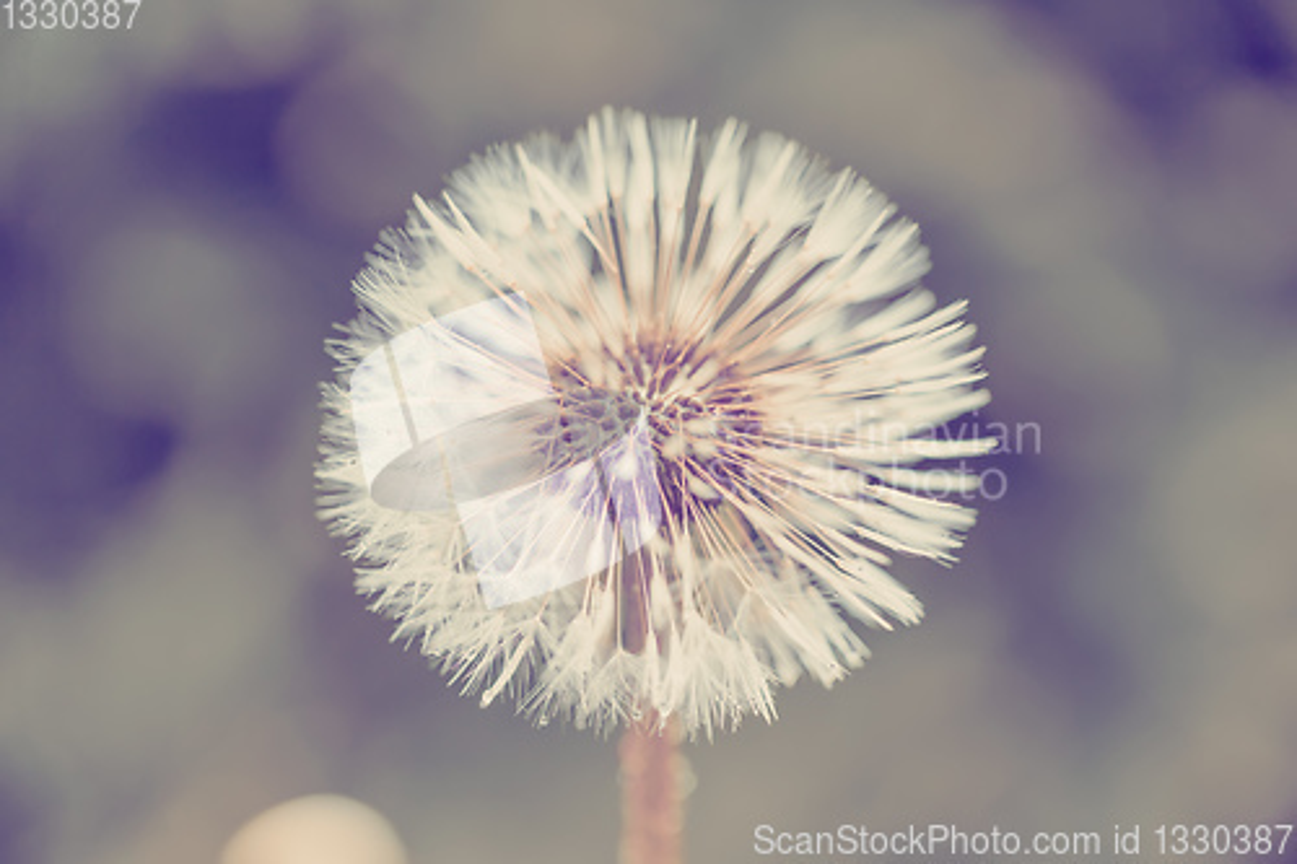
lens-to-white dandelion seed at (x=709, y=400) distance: 7.1 centimeters
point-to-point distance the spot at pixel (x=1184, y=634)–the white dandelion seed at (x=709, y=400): 5.3 centimeters
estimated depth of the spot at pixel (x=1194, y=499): 9.6 centimeters
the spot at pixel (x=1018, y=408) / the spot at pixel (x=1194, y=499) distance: 1.8 centimeters
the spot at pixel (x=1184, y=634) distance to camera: 9.6 centimeters
